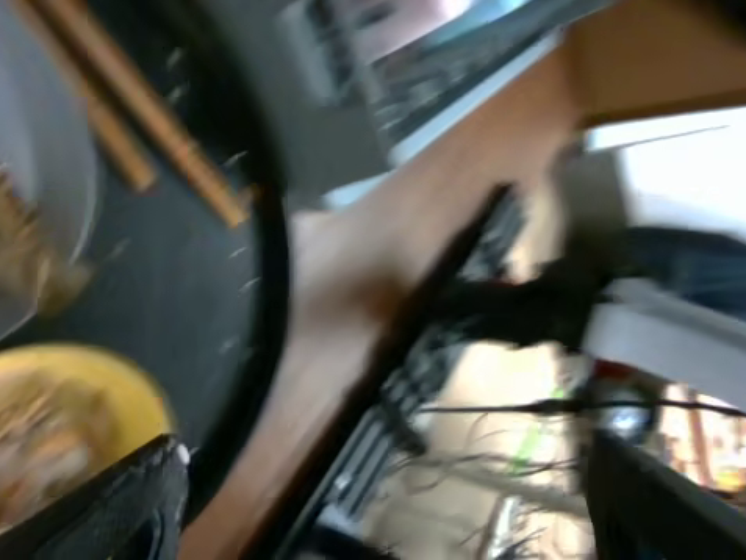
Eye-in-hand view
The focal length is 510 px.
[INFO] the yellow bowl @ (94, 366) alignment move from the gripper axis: 14.5 centimeters to the left and 7.6 centimeters down
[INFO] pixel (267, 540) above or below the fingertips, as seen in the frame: below
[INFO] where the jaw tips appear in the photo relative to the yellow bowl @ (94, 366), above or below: below
